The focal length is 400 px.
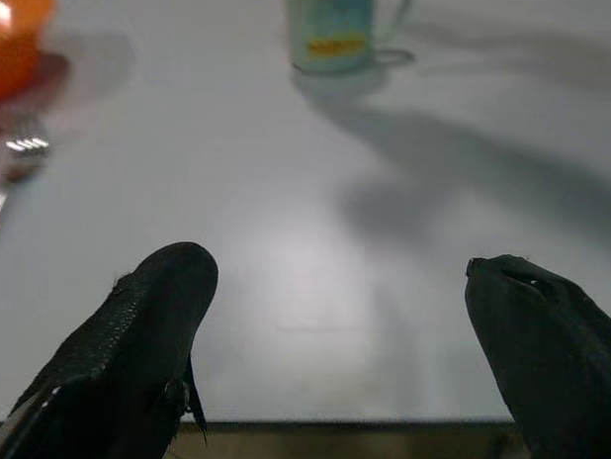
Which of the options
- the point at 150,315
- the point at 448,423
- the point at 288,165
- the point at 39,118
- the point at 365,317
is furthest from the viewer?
the point at 39,118

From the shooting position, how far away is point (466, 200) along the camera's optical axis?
0.235 metres

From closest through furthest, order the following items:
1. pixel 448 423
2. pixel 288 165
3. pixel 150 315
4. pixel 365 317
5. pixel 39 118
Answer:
pixel 150 315 → pixel 448 423 → pixel 365 317 → pixel 288 165 → pixel 39 118

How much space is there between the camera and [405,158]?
0.859 feet

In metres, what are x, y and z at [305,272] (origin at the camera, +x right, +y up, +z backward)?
(0.000, -0.023, -0.212)

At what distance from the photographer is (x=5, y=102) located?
0.349m

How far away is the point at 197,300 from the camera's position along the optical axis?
0.295ft

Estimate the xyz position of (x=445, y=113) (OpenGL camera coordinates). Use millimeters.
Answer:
(100, 83, -291)

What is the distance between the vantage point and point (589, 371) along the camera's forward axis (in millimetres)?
61

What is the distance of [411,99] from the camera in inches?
12.02

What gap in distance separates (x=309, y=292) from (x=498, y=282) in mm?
126

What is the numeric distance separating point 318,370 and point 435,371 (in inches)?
1.99

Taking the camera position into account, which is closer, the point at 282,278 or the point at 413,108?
the point at 282,278

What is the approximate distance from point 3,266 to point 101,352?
0.220m

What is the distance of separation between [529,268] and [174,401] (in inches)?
2.97

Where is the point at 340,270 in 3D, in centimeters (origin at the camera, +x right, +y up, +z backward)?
(1.8, -2.1, -21.1)

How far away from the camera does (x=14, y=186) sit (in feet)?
0.895

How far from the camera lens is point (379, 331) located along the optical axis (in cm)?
18.9

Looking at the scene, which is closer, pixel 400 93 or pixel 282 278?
pixel 282 278

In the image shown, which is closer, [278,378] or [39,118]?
[278,378]

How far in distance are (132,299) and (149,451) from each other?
26 millimetres

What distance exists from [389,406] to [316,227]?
0.333 feet

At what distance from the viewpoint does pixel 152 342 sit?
69mm
